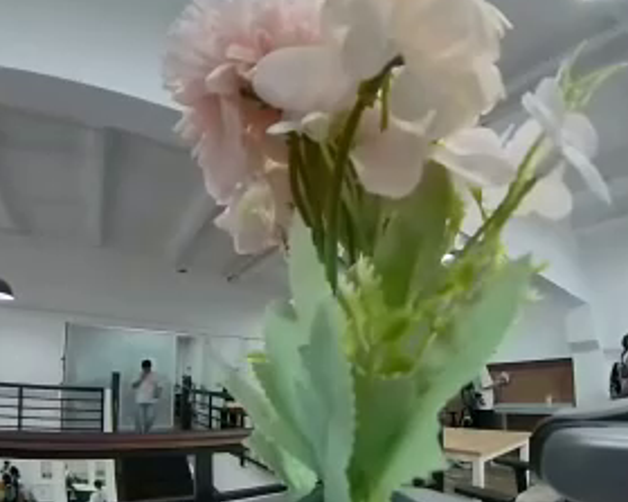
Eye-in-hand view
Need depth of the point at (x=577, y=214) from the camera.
Close to 3.830 m.
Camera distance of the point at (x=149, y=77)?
The depth is 1.231 m.
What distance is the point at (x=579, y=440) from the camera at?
That's 0.078 m.
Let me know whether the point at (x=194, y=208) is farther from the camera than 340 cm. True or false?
true
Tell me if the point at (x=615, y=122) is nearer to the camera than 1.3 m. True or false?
false
